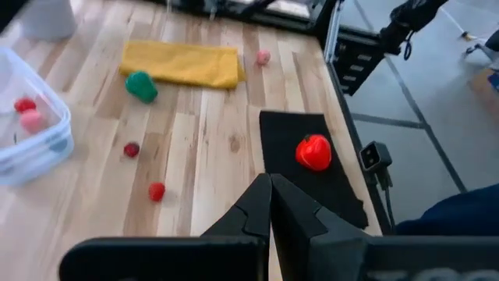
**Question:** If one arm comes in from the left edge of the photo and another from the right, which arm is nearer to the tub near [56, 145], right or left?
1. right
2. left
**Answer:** 2

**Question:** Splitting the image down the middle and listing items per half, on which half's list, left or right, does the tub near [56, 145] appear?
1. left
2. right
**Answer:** 1

